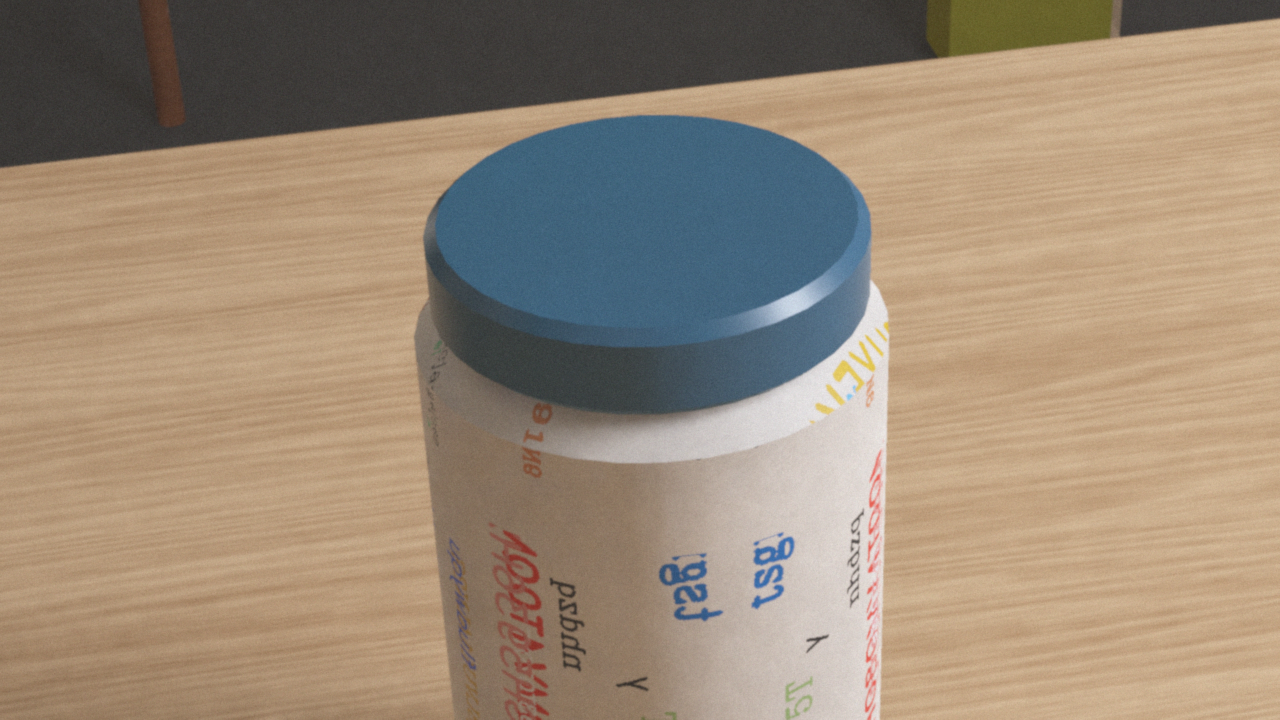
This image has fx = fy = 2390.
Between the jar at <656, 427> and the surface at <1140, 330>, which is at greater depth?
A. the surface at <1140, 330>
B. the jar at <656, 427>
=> A
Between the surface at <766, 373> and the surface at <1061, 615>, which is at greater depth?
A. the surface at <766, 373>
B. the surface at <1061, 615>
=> B
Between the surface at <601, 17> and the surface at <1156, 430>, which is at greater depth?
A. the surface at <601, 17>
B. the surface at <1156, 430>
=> A
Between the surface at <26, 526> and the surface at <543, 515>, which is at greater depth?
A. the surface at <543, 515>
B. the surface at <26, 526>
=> B
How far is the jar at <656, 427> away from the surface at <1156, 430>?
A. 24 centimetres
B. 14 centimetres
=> A
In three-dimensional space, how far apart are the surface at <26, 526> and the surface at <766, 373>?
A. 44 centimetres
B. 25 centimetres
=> B
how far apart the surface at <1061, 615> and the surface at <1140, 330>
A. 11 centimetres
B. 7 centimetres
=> A
